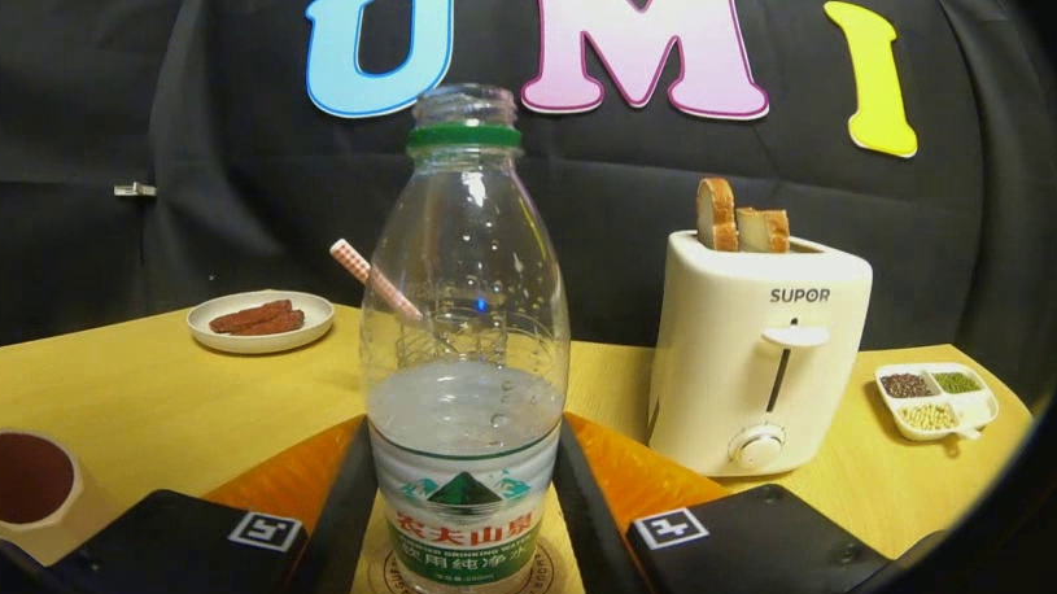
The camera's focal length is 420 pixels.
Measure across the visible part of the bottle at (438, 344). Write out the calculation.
Real size ≈ 5.5 cm
Endpoints: (361, 344), (568, 344)
Size in the image = 568 − 361 = 207 px
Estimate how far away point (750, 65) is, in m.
0.415
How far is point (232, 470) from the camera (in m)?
0.206
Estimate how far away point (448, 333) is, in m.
0.099
